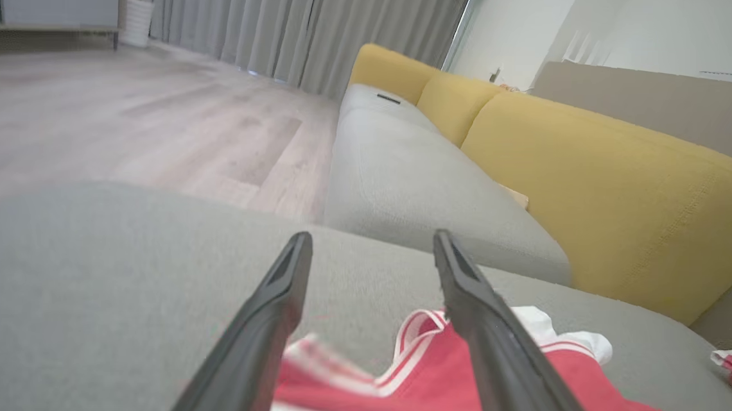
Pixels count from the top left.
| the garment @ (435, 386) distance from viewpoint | 22.1 centimeters |
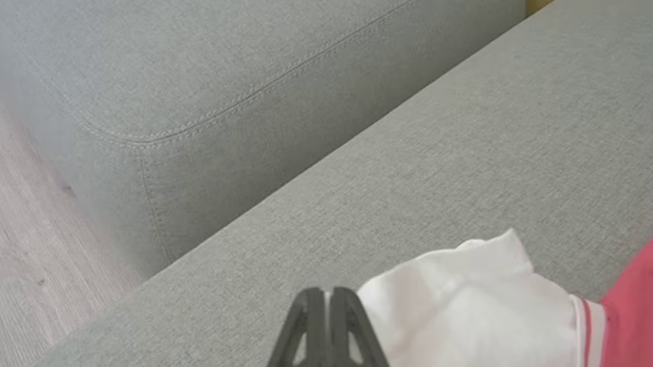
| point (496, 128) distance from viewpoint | 32.0 centimeters |
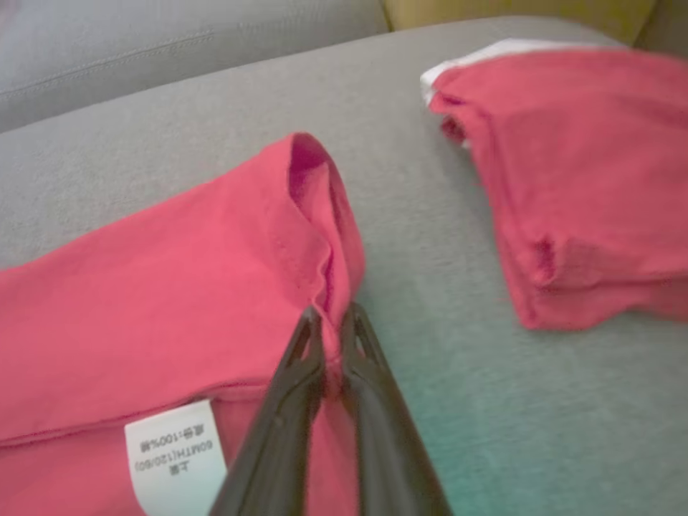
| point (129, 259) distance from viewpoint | 16.5 centimeters |
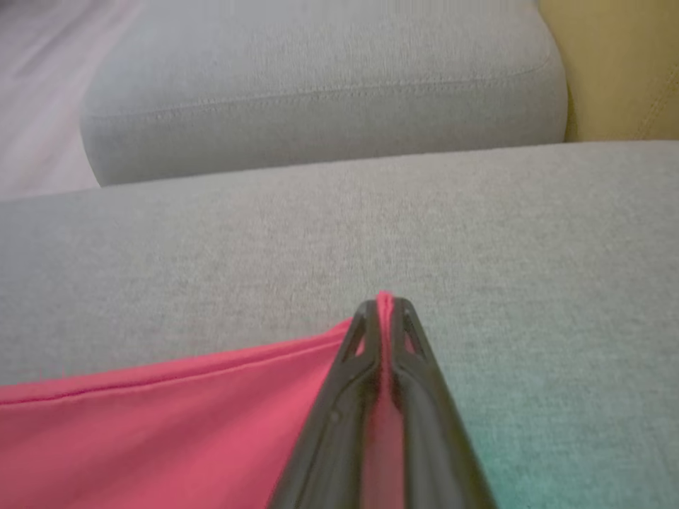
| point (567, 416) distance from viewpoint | 11.2 centimeters |
